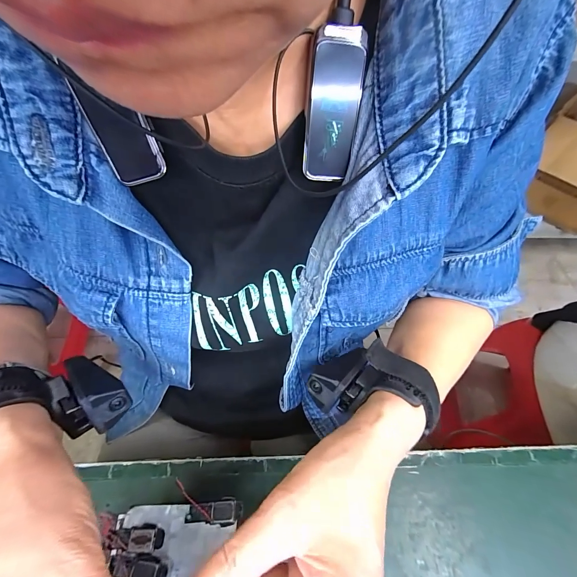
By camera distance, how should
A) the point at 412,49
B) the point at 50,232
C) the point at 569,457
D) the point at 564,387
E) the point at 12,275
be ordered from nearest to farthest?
the point at 412,49, the point at 50,232, the point at 12,275, the point at 569,457, the point at 564,387

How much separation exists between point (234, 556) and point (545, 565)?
270mm

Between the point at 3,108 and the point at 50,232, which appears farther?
the point at 50,232

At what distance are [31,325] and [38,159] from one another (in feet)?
0.600

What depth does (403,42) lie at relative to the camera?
0.128 m

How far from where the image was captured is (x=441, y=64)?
124 mm

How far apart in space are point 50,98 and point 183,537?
274mm

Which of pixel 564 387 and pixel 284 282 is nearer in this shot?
pixel 284 282

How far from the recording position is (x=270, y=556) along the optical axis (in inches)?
5.64

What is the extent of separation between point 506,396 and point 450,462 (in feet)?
1.622

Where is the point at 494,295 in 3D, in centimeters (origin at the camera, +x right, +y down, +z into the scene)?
(18.7, 0.6, 27.3)

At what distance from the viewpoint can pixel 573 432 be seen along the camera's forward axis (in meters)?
0.503

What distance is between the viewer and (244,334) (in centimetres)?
23.9

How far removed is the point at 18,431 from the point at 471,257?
32.7 cm

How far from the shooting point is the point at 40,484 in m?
0.147

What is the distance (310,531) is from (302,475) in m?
0.023

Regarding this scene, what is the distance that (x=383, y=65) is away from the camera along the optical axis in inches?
5.34

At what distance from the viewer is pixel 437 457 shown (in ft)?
0.933

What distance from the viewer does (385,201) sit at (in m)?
0.141

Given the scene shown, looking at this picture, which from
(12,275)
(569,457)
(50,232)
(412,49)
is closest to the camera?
(412,49)

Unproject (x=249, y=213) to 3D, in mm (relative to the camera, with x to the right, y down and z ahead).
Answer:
(-24, -46, 185)

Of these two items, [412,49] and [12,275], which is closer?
[412,49]

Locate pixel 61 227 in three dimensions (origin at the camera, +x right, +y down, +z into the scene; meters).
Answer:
(-0.131, -0.035, 0.174)
